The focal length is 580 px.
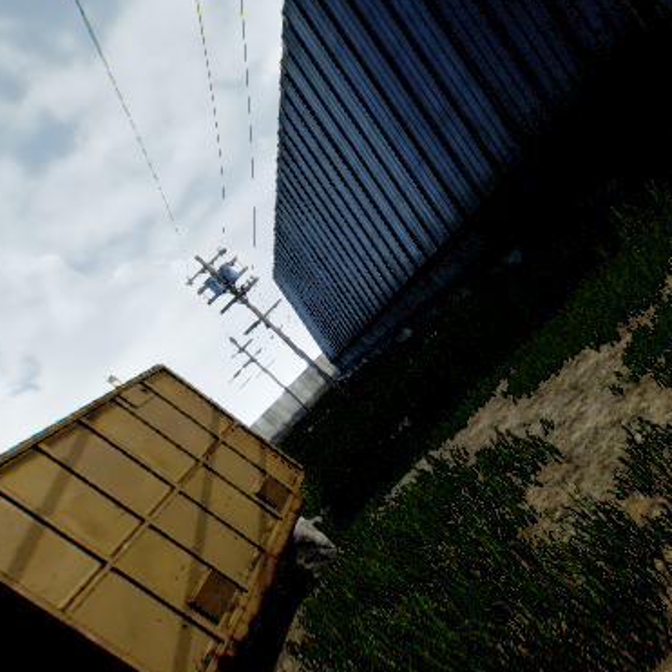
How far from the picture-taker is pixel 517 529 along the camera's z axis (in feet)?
16.0

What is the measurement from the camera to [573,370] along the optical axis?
674cm

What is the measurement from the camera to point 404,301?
26.8 meters

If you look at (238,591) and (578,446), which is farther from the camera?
(238,591)

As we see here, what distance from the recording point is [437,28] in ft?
43.6

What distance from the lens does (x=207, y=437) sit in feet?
32.3

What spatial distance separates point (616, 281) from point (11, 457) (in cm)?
759

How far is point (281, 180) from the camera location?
3325cm

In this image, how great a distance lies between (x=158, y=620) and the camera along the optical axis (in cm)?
645

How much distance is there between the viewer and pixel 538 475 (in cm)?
540

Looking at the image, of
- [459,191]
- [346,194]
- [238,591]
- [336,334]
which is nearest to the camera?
[238,591]

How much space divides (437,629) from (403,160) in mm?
16480

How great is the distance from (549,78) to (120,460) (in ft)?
33.2

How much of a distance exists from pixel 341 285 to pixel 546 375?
1108 inches

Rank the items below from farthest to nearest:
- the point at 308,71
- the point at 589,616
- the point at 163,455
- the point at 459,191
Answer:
the point at 308,71 → the point at 459,191 → the point at 163,455 → the point at 589,616

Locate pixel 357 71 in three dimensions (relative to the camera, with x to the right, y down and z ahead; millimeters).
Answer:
(773, -8147, 18003)

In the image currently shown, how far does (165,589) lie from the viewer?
269 inches

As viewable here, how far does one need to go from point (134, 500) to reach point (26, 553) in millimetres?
1565

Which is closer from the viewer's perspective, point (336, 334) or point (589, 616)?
point (589, 616)

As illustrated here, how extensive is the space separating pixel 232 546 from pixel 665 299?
20.5ft

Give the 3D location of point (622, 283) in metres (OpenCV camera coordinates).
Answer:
(3.73, -0.68, 7.06)

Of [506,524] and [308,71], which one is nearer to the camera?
[506,524]

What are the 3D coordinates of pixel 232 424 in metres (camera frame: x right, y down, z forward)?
(-1.74, 1.58, 10.63)
